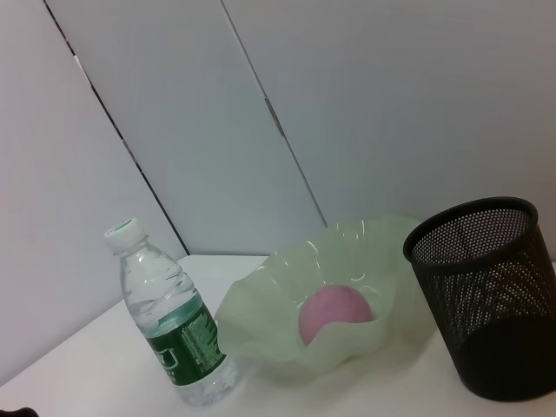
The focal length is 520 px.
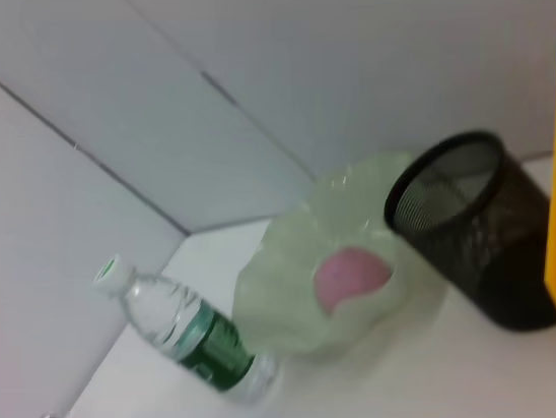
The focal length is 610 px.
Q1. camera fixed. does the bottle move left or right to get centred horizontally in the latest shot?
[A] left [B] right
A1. B

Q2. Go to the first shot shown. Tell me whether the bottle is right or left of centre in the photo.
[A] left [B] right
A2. A

